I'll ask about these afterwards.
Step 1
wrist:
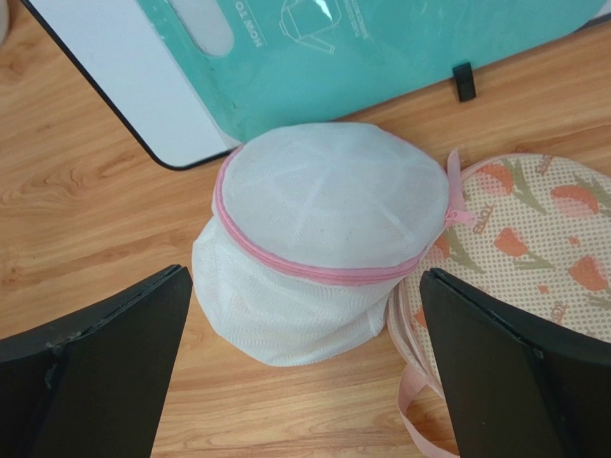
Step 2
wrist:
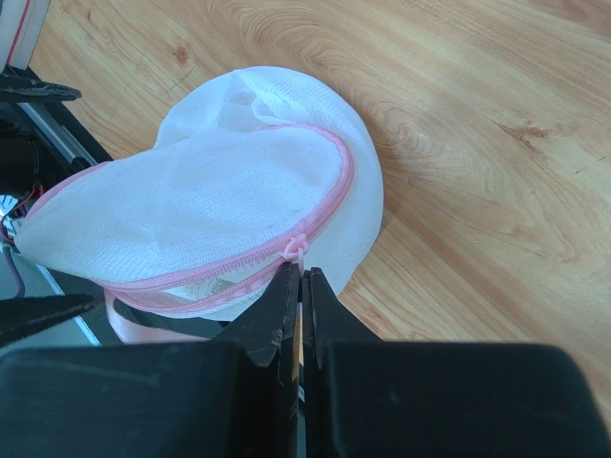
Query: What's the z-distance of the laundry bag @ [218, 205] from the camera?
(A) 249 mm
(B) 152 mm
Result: B
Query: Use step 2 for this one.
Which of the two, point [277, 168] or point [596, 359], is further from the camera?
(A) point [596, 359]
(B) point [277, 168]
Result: A
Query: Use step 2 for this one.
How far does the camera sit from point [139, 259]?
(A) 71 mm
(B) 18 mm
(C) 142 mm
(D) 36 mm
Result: C
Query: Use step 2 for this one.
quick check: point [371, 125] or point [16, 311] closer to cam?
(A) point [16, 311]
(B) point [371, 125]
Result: A
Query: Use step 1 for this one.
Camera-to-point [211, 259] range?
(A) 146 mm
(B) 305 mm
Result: B
